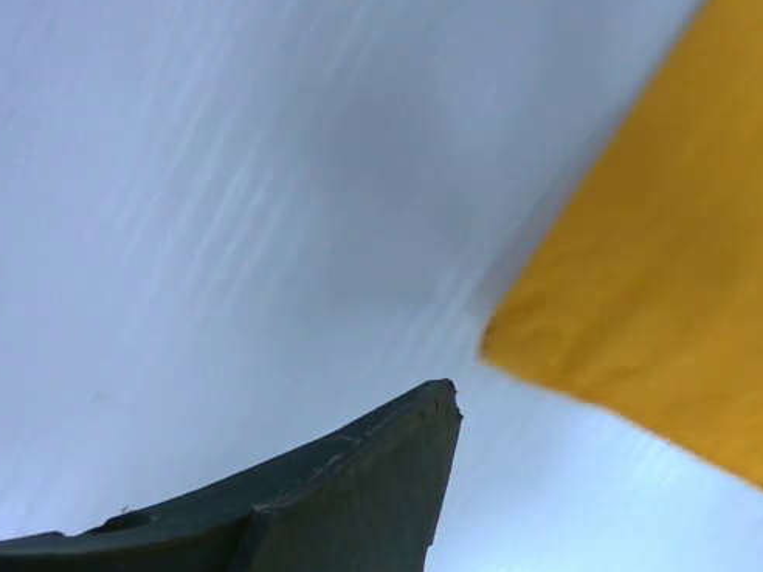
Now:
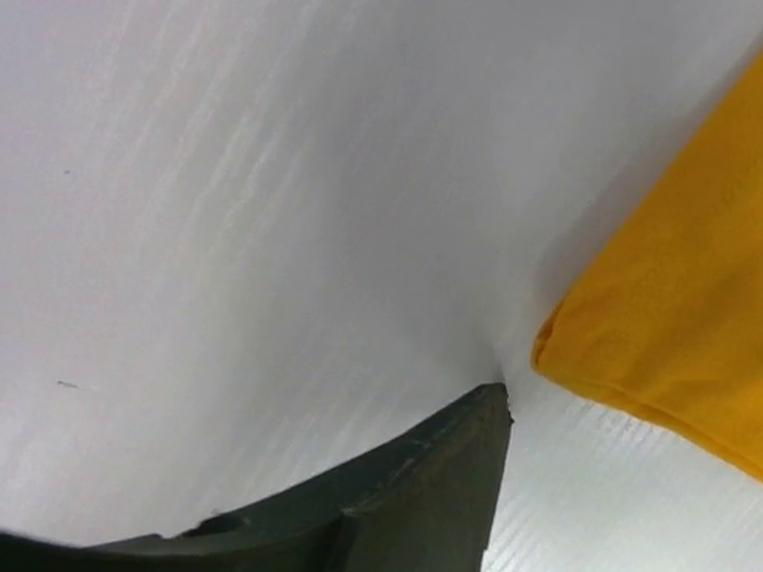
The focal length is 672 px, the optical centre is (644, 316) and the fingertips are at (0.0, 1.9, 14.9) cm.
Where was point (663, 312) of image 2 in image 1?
[587, 309]
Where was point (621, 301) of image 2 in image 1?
[549, 301]
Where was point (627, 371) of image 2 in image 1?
[562, 360]
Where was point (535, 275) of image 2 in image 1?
[477, 281]
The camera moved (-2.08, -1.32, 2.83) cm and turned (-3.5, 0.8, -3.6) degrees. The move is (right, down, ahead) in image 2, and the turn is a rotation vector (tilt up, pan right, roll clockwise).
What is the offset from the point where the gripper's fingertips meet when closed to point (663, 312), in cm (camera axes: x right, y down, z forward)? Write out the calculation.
Match in image 1: (587, 309)
Lens distortion: small
Without the rotation = (587, 309) rotated by (3.5, -0.8, 3.6) degrees = (579, 264)
Shift in x = 579 - 663 = -84 px
Pixels from centre = 579 - 644 = -65 px
Depth = (focal length × move right - pixels from centre × move ahead) / shift = (672 × (-2.08) - (-65) × 2.83) / (-84) = (-1397.76 - (-183.95)) / (-84) = -1213.81 / (-84) = 14.5 cm
Right of the camera = (x - centre x) × depth / focal length = (663 - 644) × 14.5 / 672 = 0.4 cm
Down from the camera = (y - centre y) × depth / focal length = (312 - 316) × 14.5 / 672 = -0.1 cm
From the fingertips = (right, down, depth) - fingertips = (0.4, -0.1, 14.5) - (0.0, 1.9, 14.9) = (0.4, -2.0, -0.4) cm
Between the fingers? maybe
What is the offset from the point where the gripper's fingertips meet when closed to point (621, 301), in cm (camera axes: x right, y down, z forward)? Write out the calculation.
Match in image 1: (549, 301)
Lens distortion: small
Without the rotation = (549, 301) rotated by (3.5, -0.8, 3.6) degrees = (541, 253)
Shift in x = 541 - 621 = -80 px
Pixels from centre = 541 - 644 = -103 px
Depth = (focal length × move right - pixels from centre × move ahead) / shift = (672 × (-2.08) - (-103) × 2.83) / (-80) = (-1397.76 - (-291.49)) / (-80) = -1106.27 / (-80) = 13.8 cm
Right of the camera = (x - centre x) × depth / focal length = (621 - 644) × 13.8 / 672 = -0.5 cm
Down from the camera = (y - centre y) × depth / focal length = (301 - 316) × 13.8 / 672 = -0.3 cm
From the fingertips = (right, down, depth) - fingertips = (-0.5, -0.3, 13.8) - (0.0, 1.9, 14.9) = (-0.5, -2.2, -1.1) cm
Between the fingers? no
